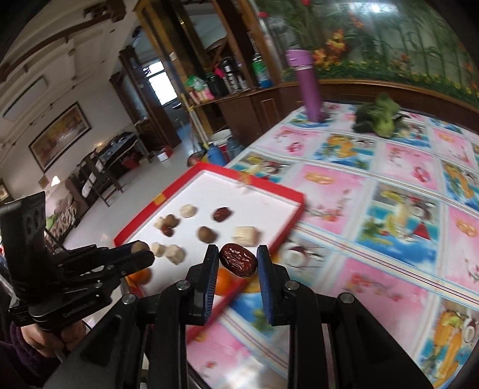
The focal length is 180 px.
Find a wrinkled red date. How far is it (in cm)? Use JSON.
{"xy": [238, 259], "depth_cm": 11.9}
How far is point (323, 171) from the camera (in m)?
0.304
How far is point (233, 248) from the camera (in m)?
0.123
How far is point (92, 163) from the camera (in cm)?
237.6
